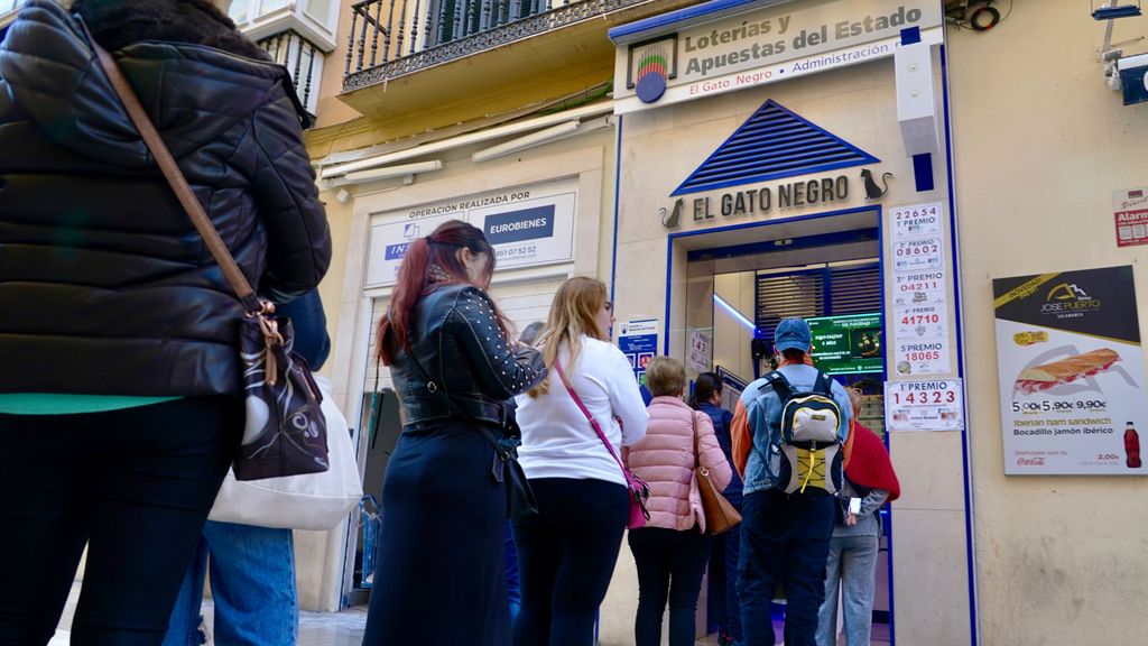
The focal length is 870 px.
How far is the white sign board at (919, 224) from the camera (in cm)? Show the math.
Edges: (888, 221), (943, 221)
True size ≈ 39.1 cm
Size in the image = 943 - 888 = 55 px
Distance from the camera = focal length × true size / size in the image = 870 × 39.1 / 55 = 618.5 cm
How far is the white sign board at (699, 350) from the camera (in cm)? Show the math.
Edges: (699, 328), (699, 372)
True size ≈ 37.8 cm
Size in the image = 372 - 328 = 44 px
Distance from the camera = focal length × true size / size in the image = 870 × 37.8 / 44 = 747.4 cm
